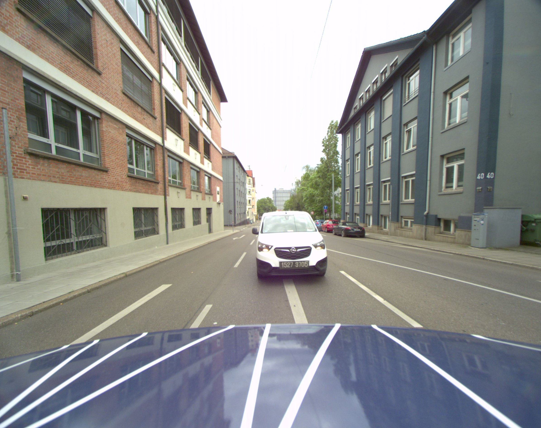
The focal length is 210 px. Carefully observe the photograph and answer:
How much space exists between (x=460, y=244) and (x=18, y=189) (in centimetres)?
1792

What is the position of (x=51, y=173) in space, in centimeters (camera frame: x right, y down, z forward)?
(-657, -120, 615)

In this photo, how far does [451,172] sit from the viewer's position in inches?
537

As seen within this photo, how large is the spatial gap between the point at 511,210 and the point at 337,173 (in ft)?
102

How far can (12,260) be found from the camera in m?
4.92

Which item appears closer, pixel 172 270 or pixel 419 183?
pixel 172 270

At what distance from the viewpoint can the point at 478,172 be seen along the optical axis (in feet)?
33.8

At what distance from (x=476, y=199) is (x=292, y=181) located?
176ft

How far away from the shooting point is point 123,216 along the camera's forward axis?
9.04 m

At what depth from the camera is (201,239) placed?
687 inches

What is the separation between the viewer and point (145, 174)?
11.2 m

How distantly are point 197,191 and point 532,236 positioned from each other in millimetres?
20502

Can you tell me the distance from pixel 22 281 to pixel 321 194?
40.9 meters

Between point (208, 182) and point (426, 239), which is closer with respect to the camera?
point (426, 239)

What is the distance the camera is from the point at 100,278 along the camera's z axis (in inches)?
236

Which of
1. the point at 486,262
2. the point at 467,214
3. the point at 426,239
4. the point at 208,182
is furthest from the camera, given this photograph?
the point at 208,182

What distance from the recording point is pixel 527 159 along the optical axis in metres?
10.0

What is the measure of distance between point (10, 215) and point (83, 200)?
7.34ft

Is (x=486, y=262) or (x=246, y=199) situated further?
(x=246, y=199)

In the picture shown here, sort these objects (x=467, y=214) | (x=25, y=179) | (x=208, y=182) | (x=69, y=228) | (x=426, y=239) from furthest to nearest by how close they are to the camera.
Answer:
(x=208, y=182)
(x=426, y=239)
(x=467, y=214)
(x=69, y=228)
(x=25, y=179)

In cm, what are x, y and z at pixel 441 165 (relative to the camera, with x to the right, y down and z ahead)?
(1042, -293, 1274)

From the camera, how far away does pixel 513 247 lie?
945cm

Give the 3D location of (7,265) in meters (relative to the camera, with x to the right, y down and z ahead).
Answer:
(-6.49, 1.27, 4.97)
